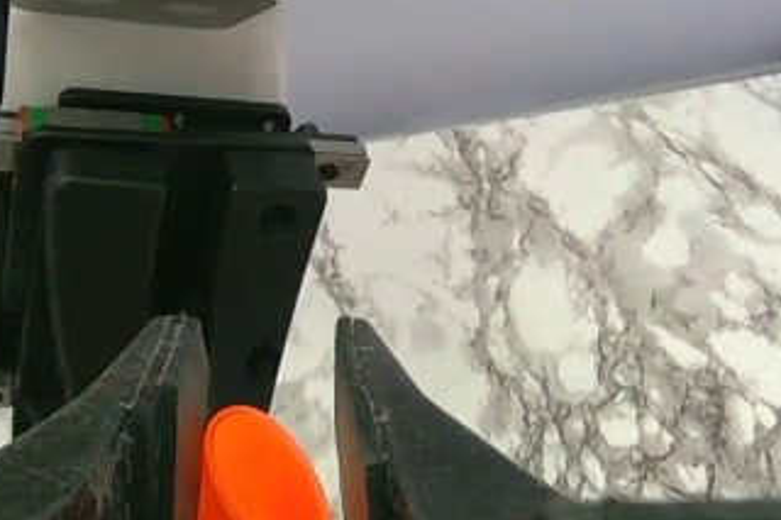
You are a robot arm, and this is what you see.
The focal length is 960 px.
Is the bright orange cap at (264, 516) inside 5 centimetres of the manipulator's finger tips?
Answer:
Yes
